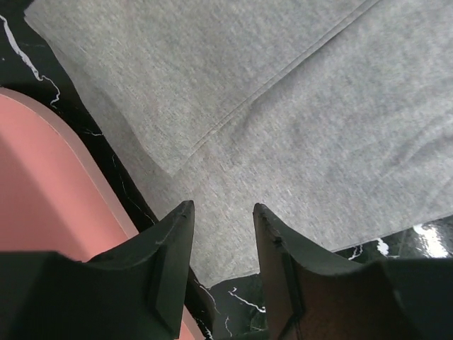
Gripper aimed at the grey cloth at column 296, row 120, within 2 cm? No.
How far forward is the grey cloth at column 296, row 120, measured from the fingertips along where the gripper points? Something like 3.3 in.
